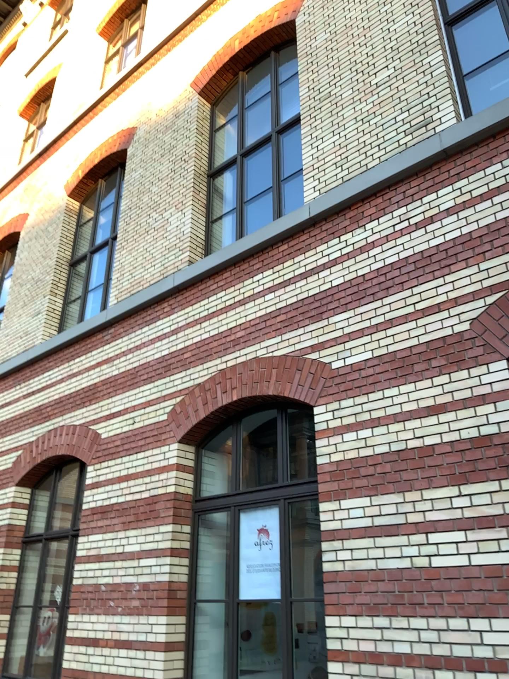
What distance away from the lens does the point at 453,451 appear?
12.3ft

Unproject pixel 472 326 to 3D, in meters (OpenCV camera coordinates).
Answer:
(1.54, -0.04, 3.96)

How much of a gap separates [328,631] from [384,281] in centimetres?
267

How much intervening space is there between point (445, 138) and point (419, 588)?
11.2ft

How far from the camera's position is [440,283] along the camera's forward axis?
4254 millimetres

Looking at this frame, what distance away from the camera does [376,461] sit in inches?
162

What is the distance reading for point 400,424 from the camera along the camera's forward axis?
13.4 feet

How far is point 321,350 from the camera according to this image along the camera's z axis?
479cm

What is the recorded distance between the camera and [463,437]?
3.74 meters

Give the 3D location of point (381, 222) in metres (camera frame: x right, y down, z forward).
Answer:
(1.10, -0.94, 4.81)

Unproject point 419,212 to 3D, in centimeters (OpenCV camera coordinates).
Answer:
(135, -98, 460)

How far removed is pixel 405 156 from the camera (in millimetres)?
4828

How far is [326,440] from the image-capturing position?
14.7ft

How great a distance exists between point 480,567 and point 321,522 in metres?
1.21

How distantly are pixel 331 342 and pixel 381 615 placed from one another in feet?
6.79

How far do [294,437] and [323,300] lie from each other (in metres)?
1.24

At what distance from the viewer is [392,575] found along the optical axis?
376 centimetres
